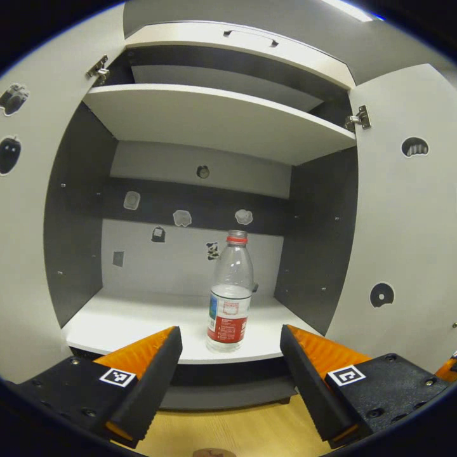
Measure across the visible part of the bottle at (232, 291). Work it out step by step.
Actual span: about 5.6 cm
Edges: (211, 289), (251, 294)
Span in the image = sqrt((251 - 211)^2 + (294 - 289)^2) = 40 px
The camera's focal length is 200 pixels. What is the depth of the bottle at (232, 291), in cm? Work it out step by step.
Distance from the camera = focal length * actual span / span in the image = 200 * 5.6 / 40 = 28.0 cm
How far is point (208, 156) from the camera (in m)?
0.496
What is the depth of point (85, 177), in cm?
30.5
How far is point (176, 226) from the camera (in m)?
0.495
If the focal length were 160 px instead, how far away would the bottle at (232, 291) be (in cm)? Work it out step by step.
Distance from the camera = focal length * actual span / span in the image = 160 * 5.6 / 40 = 22.4 cm
